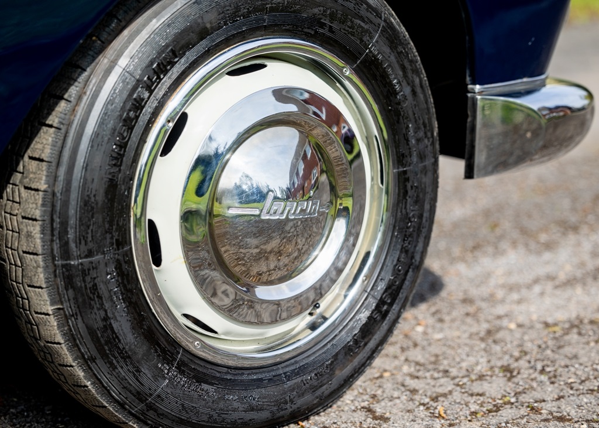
The chrome hubcap @ 261,202 is roughly 0.42 m across.
Checking the lancia script logo @ 283,208 against the chrome bumper @ 524,123, the one with less depth is the lancia script logo.
The true width of the hubcap center cap @ 271,208 is 0.20 m.
From where the picture was taken, the chrome hubcap @ 261,202 is about 1.25 m away.
